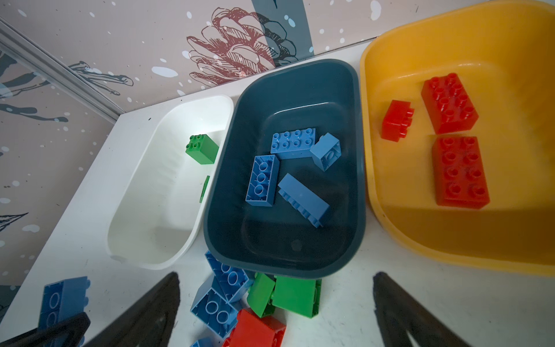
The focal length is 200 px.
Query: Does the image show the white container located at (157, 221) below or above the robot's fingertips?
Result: above
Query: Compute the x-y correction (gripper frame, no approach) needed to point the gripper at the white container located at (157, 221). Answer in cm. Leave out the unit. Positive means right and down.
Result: (-19.7, 12.9)
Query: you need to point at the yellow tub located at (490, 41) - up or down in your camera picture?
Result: up
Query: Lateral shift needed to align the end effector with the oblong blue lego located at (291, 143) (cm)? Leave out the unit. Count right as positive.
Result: 2.4
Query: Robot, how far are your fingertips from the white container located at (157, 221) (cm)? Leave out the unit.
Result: 30.6
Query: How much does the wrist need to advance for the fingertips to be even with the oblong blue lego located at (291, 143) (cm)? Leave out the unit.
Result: 19.4
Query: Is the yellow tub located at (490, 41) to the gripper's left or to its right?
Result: right
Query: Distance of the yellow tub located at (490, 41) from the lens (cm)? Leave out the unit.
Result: 21.6
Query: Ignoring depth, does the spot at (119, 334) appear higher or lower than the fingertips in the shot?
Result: lower
